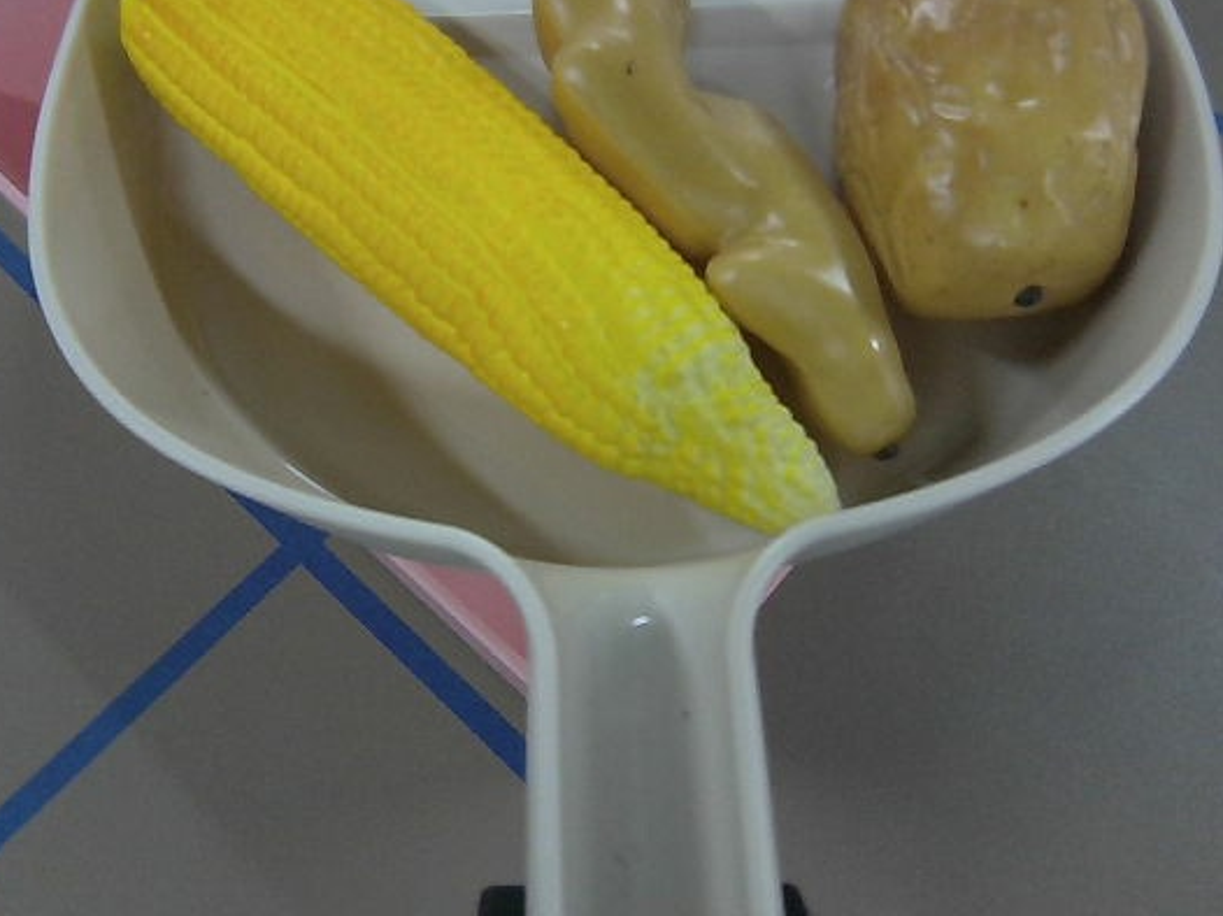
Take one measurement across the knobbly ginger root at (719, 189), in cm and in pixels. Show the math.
Physical size ≈ 2.6 cm
Edges: (659, 229), (789, 143)
Size in pixels = √((789 - 659)² + (229 - 143)²) = 156 px
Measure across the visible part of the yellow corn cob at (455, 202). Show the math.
Physical size ≈ 3.9 cm
Edges: (375, 293), (534, 114)
Size in pixels = √((534 - 375)² + (293 - 114)²) = 239 px
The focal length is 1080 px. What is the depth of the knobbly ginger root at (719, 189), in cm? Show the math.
Depth = focal length · physical size / size in pixels = 1080 · 2.6 / 156 = 18.0 cm
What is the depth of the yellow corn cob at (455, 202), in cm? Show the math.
Depth = focal length · physical size / size in pixels = 1080 · 3.9 / 239 = 17.6 cm
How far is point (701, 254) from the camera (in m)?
0.174
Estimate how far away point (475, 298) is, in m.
0.167
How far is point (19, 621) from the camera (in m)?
0.368
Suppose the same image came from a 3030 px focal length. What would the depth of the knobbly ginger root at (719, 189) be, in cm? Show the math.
Depth = focal length · physical size / size in pixels = 3030 · 2.6 / 156 = 50.5 cm
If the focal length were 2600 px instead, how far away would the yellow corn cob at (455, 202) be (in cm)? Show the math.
Depth = focal length · physical size / size in pixels = 2600 · 3.9 / 239 = 42.4 cm
